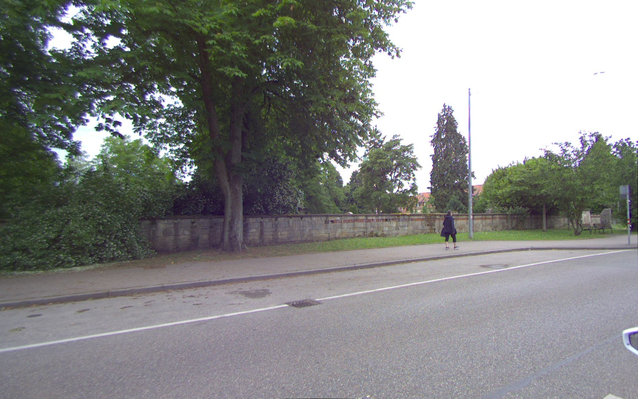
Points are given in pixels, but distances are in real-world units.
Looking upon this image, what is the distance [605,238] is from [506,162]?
16432 millimetres

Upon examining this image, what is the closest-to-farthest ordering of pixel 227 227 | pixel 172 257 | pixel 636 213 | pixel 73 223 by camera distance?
pixel 73 223, pixel 172 257, pixel 227 227, pixel 636 213

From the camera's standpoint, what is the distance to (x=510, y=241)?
15.9 metres

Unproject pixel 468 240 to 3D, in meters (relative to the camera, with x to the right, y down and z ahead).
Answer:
(7.28, 1.84, 16.25)

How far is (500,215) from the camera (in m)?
26.7

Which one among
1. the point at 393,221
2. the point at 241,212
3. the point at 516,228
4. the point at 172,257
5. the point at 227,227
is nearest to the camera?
the point at 172,257

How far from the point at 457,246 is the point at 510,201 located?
64.0 ft

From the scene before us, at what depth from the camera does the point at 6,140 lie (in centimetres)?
1264

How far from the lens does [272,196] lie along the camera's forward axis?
15.0 meters

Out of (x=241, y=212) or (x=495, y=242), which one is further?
(x=495, y=242)

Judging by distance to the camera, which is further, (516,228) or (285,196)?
(516,228)

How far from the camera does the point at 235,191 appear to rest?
1244cm

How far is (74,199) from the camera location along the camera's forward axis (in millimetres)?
9098

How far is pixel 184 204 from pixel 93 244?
473 centimetres

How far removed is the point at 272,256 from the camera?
1096 centimetres

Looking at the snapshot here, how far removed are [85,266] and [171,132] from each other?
867cm

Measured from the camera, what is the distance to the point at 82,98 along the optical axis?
758 cm

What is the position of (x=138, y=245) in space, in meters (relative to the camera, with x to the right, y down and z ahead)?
(-6.15, 1.42, 10.98)

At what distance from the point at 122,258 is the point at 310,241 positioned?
733cm

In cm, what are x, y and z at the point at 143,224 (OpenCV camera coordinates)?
(-678, 84, 1244)

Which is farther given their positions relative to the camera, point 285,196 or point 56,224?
point 285,196

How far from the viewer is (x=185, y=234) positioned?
43.4 ft

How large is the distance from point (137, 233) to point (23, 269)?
3895 mm
